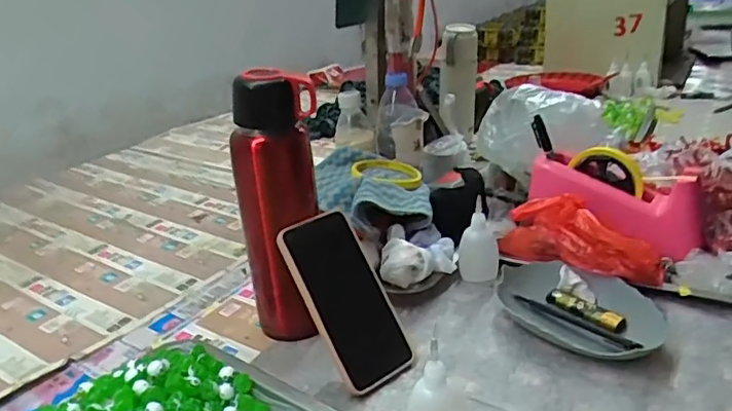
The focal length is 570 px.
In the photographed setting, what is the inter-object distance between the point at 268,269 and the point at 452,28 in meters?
0.592

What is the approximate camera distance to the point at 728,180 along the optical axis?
0.664 m

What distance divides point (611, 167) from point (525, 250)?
145 millimetres

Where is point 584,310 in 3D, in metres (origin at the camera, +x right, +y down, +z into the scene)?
(0.219, 0.106, 0.576)

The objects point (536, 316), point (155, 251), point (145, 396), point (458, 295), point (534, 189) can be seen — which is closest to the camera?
point (145, 396)

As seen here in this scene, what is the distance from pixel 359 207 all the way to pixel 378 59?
34.1 cm

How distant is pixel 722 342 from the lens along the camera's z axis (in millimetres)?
522

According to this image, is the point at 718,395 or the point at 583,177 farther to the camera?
the point at 583,177

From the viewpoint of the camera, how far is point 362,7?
0.832m

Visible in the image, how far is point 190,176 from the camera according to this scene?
1.044 metres

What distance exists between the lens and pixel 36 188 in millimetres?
1029

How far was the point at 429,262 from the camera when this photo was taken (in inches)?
24.57

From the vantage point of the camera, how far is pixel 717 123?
1.138 metres

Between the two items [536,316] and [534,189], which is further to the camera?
[534,189]

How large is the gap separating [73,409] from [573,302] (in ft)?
1.517

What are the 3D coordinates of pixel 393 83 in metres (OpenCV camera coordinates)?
(0.038, -0.170, 0.800)

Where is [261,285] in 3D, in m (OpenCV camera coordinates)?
(-0.108, 0.083, 0.596)

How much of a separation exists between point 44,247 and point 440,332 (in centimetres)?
59.0

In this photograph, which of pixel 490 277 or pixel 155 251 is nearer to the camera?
pixel 490 277

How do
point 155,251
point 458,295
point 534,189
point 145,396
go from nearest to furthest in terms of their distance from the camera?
point 145,396 → point 458,295 → point 534,189 → point 155,251

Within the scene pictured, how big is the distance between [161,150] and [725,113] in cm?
114.0

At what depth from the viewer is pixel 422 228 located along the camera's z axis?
662 mm

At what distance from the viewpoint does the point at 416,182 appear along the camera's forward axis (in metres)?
0.732
